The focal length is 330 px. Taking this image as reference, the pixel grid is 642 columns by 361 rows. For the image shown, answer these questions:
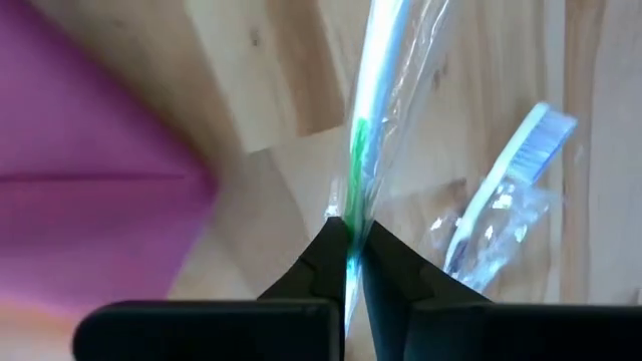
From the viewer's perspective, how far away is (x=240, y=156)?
5.44 inches

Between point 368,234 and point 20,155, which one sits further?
point 20,155

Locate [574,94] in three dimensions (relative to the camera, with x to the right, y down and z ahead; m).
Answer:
(0.106, -0.037, 0.136)

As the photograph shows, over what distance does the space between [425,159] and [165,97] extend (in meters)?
0.11

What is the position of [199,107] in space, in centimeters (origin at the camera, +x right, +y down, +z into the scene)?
(-4.9, -3.0, 12.9)

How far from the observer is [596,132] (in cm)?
14.3

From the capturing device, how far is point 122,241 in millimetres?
127

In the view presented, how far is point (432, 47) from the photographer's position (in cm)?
12.5

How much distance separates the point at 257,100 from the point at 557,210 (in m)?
0.15

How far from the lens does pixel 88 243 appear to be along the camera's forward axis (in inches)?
4.89

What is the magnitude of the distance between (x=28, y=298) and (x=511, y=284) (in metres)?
0.22

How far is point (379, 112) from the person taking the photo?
5.30 inches

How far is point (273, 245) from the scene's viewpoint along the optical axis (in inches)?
6.17

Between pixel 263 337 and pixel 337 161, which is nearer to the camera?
pixel 263 337

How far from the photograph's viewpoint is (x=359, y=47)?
0.12 m

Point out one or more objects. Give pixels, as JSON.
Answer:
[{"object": "wrapped toothbrush", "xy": [353, 206]}]

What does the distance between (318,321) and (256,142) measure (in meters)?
0.11
